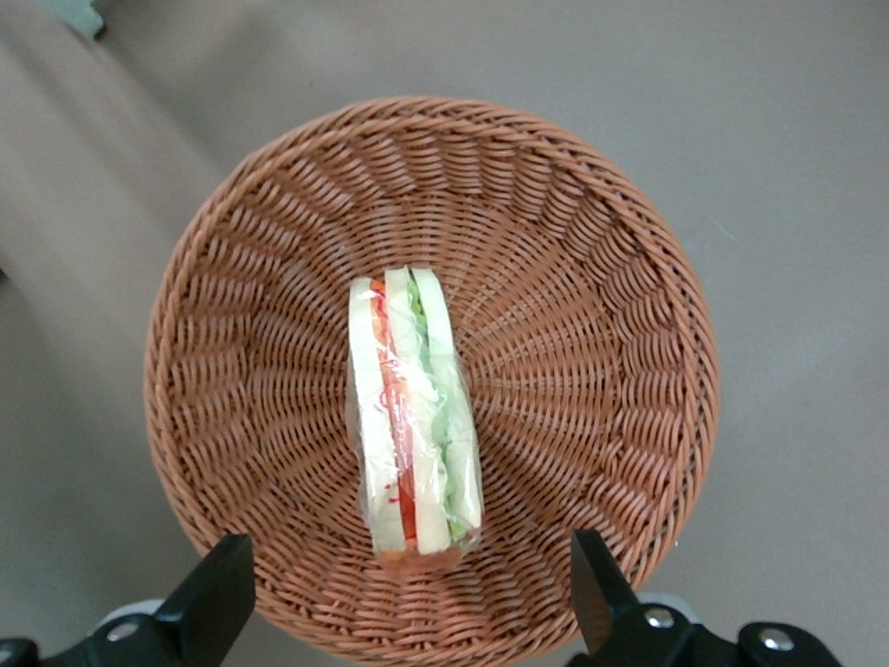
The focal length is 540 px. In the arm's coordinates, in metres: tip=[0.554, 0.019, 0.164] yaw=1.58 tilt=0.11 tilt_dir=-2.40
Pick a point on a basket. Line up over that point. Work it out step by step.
Basket: pixel (584, 249)
Going straight down, the gripper lands at: (428, 459)
Error right in the image ≈ 0.078 m
Error up in the image ≈ 0.091 m
Image right, in the arm's axes = (cos(yaw), sin(yaw)) = (cos(1.58), sin(1.58)) = (-0.009, 1.000)
Image up, in the arm's axes = (-sin(yaw), cos(yaw)) = (-1.000, -0.009)
Move = error right × image right + error up × image up = 0.078 × (-0.009, 1.000) + 0.091 × (-1.000, -0.009) = (-0.092, 0.077) m
Target = tip + move = (0.554, 0.019) + (-0.092, 0.077) = (0.462, 0.096) m
Distance to move = √((-0.092)² + 0.077²) = 0.120 m
Lined up before moving (within 0.02 m)? 0.120 ≥ 0.02, so no
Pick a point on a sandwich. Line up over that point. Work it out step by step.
Sandwich: pixel (414, 424)
Going straight down, the gripper lands at: (428, 459)
Error right in the image ≈ -0.007 m
Error up in the image ≈ 0.012 m
Image right, in the arm's axes = (cos(yaw), sin(yaw)) = (cos(1.58), sin(1.58)) = (-0.009, 1.000)
Image up, in the arm's axes = (-sin(yaw), cos(yaw)) = (-1.000, -0.009)
Move = error right × image right + error up × image up = -0.007 × (-0.009, 1.000) + 0.012 × (-1.000, -0.009) = (-0.012, -0.007) m
Target = tip + move = (0.554, 0.019) + (-0.012, -0.007) = (0.542, 0.012) m
Distance to move = √((-0.012)² + (-0.007)²) = 0.014 m
Lined up before moving (within 0.02 m)? 0.014 < 0.02, so yes
